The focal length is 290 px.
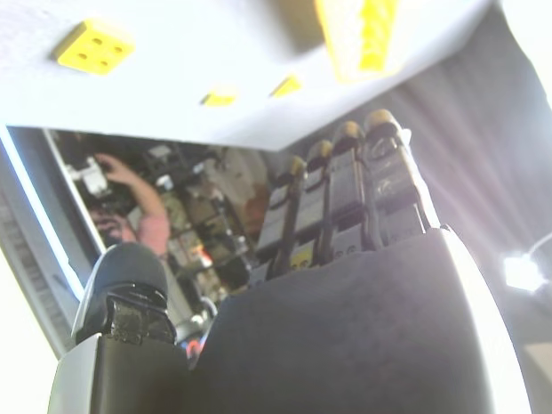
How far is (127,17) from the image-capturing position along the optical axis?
0.714ft

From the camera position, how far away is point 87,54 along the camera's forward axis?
22.3 cm

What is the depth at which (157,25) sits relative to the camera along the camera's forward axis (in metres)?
0.235

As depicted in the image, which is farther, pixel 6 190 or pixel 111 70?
pixel 6 190

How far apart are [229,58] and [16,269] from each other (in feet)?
1.075

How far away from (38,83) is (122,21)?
8.0cm

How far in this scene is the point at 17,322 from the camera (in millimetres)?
319

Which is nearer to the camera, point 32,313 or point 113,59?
point 113,59

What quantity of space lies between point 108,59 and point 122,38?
2.0cm

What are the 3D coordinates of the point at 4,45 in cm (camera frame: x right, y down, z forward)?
(-17.1, -10.2, 19.5)

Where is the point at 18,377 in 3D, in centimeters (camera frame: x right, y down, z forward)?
(-26.4, 17.4, 30.1)

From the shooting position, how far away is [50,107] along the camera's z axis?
0.850 feet

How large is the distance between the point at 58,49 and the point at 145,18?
6.4cm

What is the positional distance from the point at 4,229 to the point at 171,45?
0.935 feet

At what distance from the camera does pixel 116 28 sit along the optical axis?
222 millimetres

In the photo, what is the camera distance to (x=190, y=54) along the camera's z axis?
279 millimetres

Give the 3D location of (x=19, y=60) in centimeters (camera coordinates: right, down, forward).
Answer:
(-17.3, -9.9, 20.9)

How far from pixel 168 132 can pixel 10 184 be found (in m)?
0.191

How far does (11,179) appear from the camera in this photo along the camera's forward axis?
36.3 centimetres

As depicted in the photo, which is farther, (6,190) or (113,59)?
(6,190)

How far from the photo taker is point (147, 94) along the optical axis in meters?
0.301
